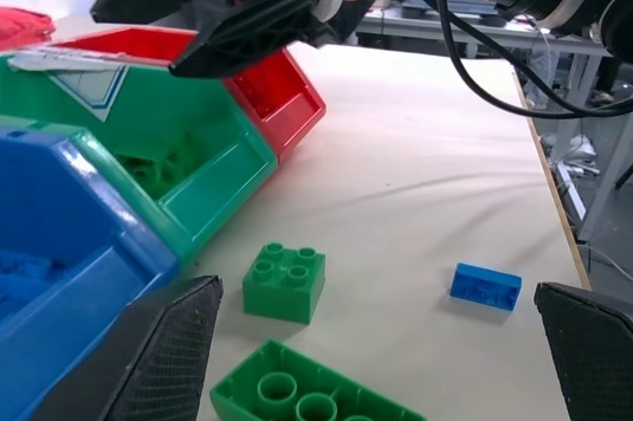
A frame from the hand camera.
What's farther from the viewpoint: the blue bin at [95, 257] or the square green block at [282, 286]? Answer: The square green block.
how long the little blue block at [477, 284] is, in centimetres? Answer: 3.2 centimetres.
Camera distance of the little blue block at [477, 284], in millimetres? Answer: 228 millimetres.
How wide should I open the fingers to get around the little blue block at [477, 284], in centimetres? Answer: 1.7 centimetres.
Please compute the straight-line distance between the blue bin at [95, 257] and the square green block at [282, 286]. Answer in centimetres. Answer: 7.5 centimetres.
